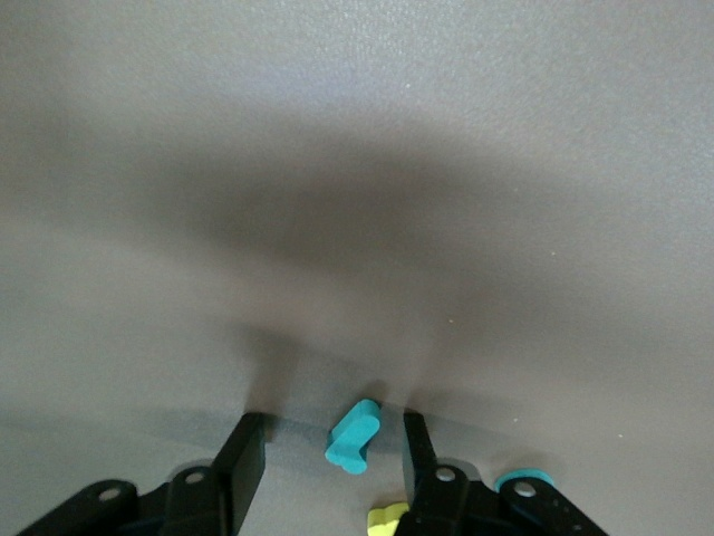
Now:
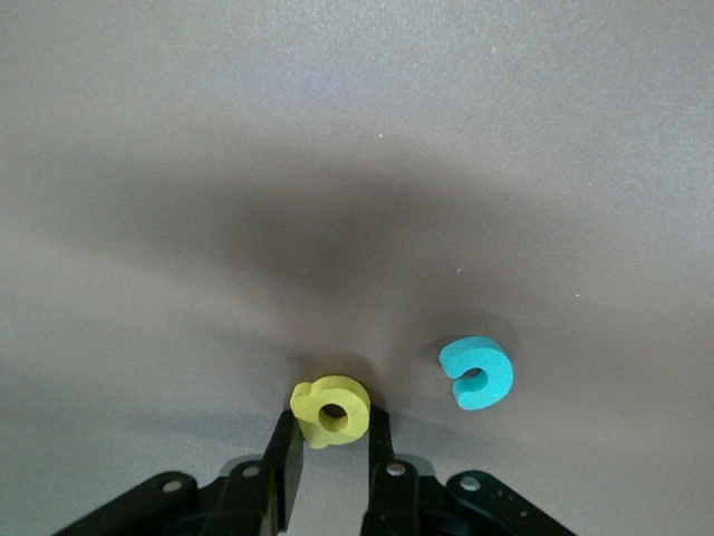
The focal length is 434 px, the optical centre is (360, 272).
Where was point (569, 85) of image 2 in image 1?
[618, 280]
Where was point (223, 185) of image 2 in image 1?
[312, 362]
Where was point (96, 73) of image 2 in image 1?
[208, 281]
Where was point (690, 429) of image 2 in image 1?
out of view
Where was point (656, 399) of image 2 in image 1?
[693, 518]
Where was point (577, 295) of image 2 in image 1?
[620, 437]
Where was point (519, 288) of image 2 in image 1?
[567, 433]
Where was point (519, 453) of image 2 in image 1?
out of view
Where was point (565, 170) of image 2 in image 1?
[612, 343]
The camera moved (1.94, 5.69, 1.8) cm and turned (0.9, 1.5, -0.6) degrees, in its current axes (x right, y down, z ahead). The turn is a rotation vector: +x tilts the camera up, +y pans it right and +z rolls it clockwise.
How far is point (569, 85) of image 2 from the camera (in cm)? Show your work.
In image 1: (618, 280)
Lens distortion: small
With the camera's turn undone = (618, 280) rotated by (-0.9, -1.5, 0.6) degrees = (603, 289)
Shift in y = 289 - 85 = 204 px
Pixels from centre = 289 - 272 = 17 px
Depth = (focal length · move down - pixels from centre · move ahead) / shift = (434 · 5.69 - 17 · 1.8) / 204 = (2469.46 - 30.6) / 204 = 2438.86 / 204 = 12.0 cm
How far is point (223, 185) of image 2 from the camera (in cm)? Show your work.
In image 1: (312, 362)
Lens distortion: small
With the camera's turn undone = (312, 362) rotated by (-0.9, -1.5, 0.6) degrees = (299, 369)
Shift in y = 369 - 185 = 184 px
Pixels from centre = 369 - 272 = 97 px
Depth = (focal length · move down - pixels from centre · move ahead) / shift = (434 · 5.69 - 97 · 1.8) / 184 = (2469.46 - 174.6) / 184 = 2294.86 / 184 = 12.5 cm
